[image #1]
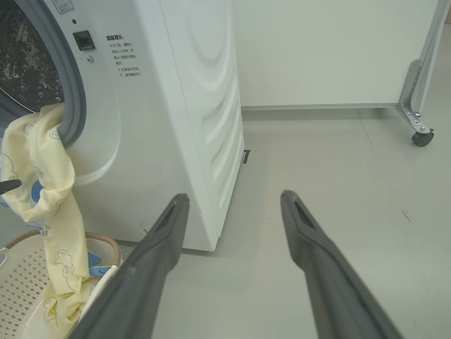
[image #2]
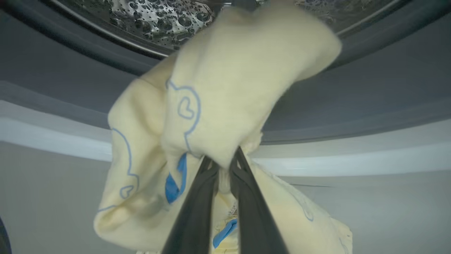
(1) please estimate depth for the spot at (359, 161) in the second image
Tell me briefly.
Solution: The spot at (359, 161) in the second image sits about 18.6 centimeters away.
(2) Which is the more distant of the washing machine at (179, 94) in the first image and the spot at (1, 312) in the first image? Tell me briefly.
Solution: That's the spot at (1, 312) in the first image.
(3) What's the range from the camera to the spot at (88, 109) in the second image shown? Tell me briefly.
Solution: I'd say 13.9 centimeters.
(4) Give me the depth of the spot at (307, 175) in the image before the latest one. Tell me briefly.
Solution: It's roughly 71.7 centimeters from the lens.
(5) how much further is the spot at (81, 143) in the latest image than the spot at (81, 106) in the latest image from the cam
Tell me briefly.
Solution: It's 6.2 centimeters farther away.
